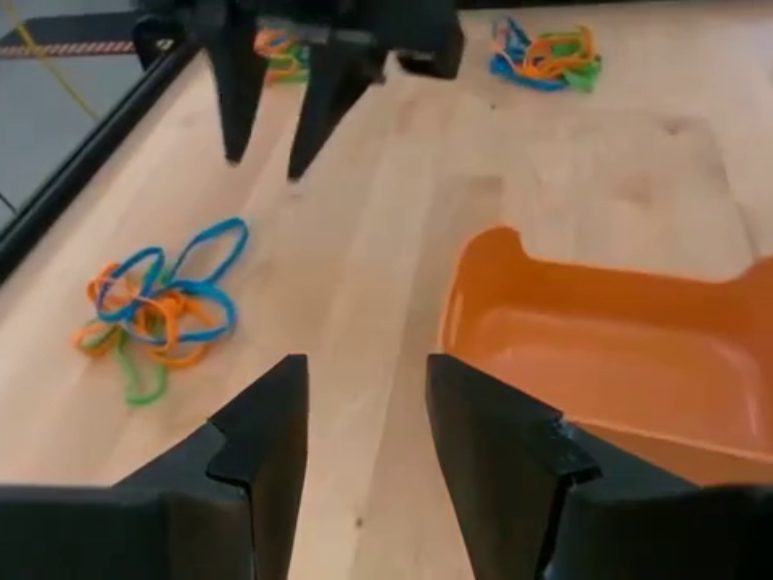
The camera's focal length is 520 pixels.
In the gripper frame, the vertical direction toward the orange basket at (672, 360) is down.
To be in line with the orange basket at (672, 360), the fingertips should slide 16.5cm right.
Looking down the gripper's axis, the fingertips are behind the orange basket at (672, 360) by 13.6cm.
